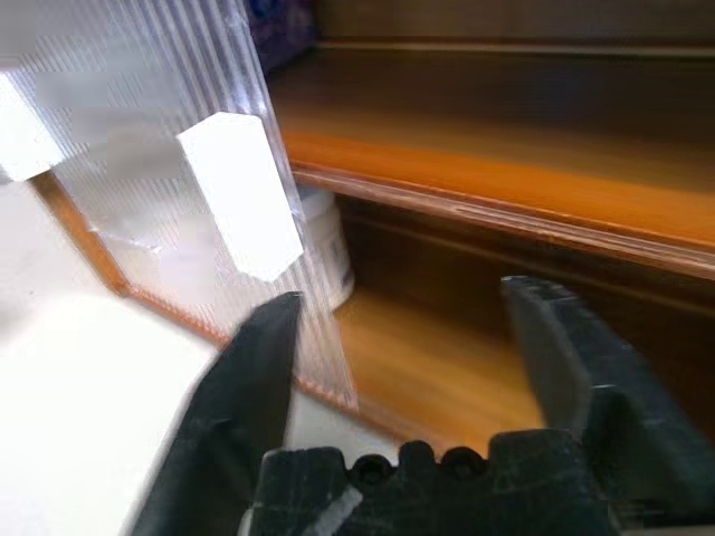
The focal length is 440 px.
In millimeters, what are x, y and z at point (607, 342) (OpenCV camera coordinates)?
(43, 13, 76)

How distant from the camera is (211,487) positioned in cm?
6.5

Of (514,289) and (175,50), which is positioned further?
(175,50)

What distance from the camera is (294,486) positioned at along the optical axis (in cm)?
6.1

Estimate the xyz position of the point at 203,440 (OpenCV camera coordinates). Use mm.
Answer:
(-23, 26, 66)

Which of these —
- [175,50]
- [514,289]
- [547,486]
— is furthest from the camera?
[175,50]

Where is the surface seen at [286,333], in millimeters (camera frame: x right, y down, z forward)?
(-15, 14, 93)

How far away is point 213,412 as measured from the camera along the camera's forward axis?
0.069 metres

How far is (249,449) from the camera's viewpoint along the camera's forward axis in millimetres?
73

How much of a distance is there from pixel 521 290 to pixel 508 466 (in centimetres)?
5.9

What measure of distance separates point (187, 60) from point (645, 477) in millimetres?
197

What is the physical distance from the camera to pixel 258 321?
0.300 ft

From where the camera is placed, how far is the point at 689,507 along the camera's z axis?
58 mm

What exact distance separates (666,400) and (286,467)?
5.7cm

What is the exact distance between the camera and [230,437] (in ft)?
0.228

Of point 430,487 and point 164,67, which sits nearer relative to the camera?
point 430,487

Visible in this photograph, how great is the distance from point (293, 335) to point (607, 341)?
62mm

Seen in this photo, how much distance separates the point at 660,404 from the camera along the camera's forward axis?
64 millimetres

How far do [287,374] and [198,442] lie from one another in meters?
0.031

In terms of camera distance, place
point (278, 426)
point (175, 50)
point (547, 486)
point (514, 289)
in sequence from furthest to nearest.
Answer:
point (175, 50), point (514, 289), point (278, 426), point (547, 486)

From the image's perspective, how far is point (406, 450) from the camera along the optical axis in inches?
2.63

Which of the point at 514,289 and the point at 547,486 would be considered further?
the point at 514,289
